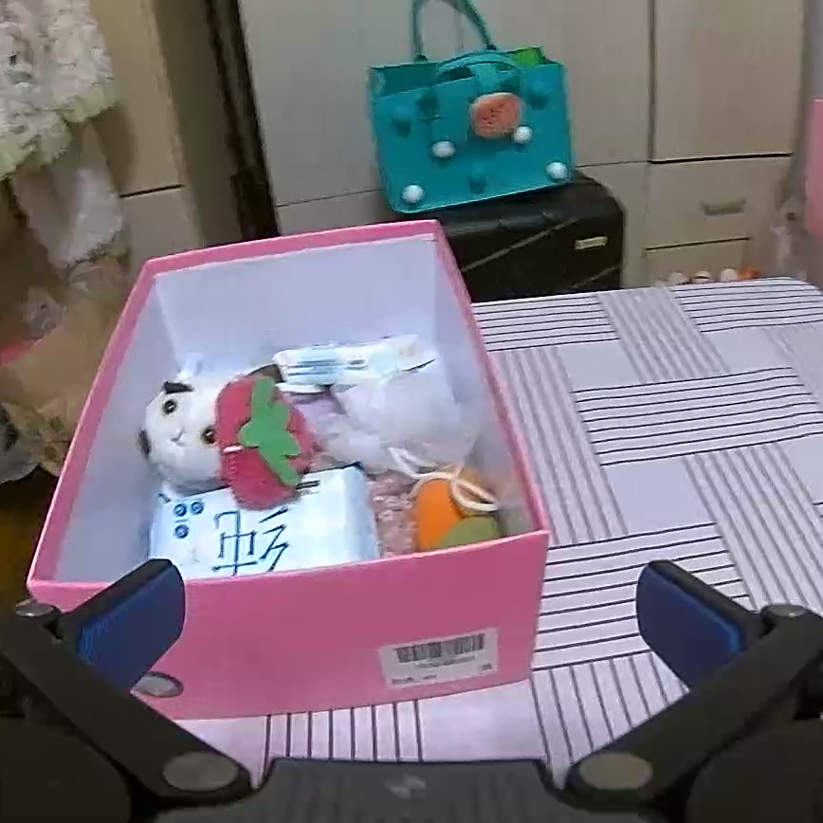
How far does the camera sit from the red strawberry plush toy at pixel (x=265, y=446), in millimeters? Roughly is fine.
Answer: Approximately 352 millimeters
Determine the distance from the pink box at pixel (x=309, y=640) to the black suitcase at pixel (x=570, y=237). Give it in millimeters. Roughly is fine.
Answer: Approximately 903 millimeters
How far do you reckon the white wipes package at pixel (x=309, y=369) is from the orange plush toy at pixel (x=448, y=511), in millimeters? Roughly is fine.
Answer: Approximately 129 millimeters
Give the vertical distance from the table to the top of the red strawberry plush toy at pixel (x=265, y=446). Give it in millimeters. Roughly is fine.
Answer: Approximately 99 millimeters
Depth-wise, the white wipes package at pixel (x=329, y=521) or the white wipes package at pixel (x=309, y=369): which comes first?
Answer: The white wipes package at pixel (x=329, y=521)
